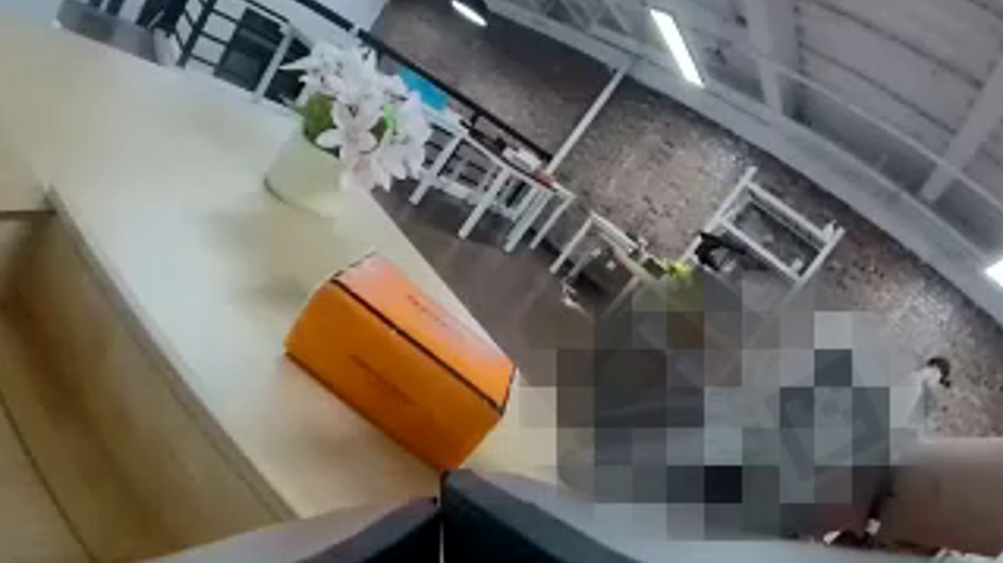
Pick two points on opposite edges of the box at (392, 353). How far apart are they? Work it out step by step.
Actual size ≈ 15.5 cm
Endpoints: (315, 294), (493, 430)
Apparent size = √((493 − 315)² + (430 − 294)²) = 224 px
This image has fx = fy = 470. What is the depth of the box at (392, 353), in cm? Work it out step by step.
Depth = focal length × actual size / apparent size = 470 × 15.5 / 224 = 32.5 cm
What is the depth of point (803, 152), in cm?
381.5
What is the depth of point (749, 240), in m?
4.01
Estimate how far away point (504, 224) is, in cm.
443.4
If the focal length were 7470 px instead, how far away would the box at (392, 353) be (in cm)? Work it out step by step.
Depth = focal length × actual size / apparent size = 7470 × 15.5 / 224 = 516.9 cm
